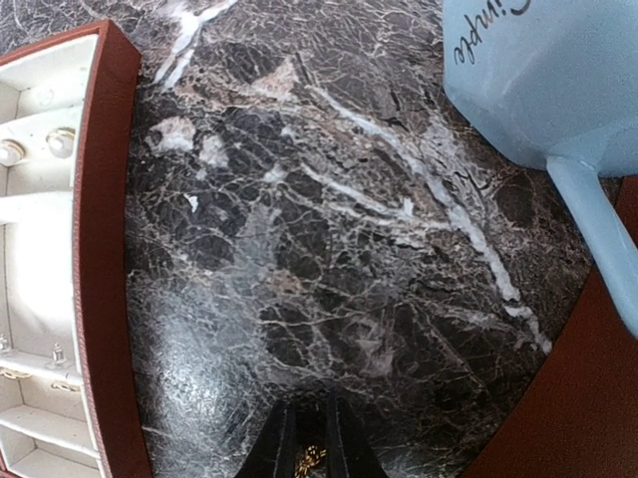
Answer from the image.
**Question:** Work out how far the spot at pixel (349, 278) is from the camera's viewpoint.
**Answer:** The camera is 9.6cm from the spot at pixel (349, 278).

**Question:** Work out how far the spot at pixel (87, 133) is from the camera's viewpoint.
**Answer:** The camera is 7.3cm from the spot at pixel (87, 133).

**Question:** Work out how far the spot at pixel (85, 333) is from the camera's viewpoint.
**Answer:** The camera is 7.3cm from the spot at pixel (85, 333).

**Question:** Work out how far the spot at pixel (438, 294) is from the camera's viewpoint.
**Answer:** The camera is 9.6cm from the spot at pixel (438, 294).

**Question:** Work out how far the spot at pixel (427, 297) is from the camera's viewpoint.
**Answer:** The camera is 9.6cm from the spot at pixel (427, 297).

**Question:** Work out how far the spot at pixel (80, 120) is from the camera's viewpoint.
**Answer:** The camera is 7.3cm from the spot at pixel (80, 120).

